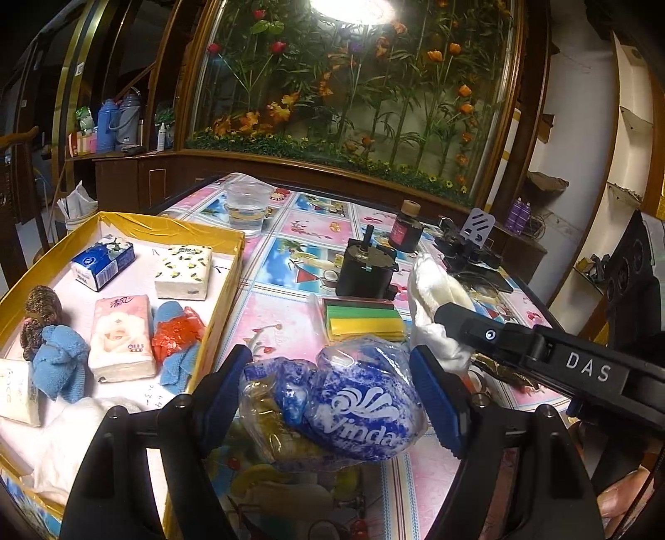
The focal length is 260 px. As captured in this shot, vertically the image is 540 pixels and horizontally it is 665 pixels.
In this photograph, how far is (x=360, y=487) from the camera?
0.421ft

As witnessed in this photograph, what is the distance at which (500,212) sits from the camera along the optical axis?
1427 millimetres

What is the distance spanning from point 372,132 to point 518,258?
1236mm

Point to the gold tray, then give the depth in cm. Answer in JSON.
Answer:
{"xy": [224, 287], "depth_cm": 20.5}

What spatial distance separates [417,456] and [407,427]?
0.354 ft

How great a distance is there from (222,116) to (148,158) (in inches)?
19.50

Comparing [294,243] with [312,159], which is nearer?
[294,243]

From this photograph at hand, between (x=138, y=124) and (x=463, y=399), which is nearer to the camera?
(x=463, y=399)

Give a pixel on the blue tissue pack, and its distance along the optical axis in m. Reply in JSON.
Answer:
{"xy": [357, 411], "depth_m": 0.084}

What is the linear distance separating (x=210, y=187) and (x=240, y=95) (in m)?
1.040

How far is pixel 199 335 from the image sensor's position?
0.591 ft

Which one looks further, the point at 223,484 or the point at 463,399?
the point at 223,484

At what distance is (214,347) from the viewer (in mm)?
177

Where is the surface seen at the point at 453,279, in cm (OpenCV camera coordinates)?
(7.7, 0.0, 14.8)

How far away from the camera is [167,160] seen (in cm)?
115.1

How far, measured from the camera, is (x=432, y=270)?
14.4 cm

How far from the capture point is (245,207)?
0.352 m

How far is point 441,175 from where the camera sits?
1.376 meters

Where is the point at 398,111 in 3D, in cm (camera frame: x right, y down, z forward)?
(37.8, -94.9, 117.9)
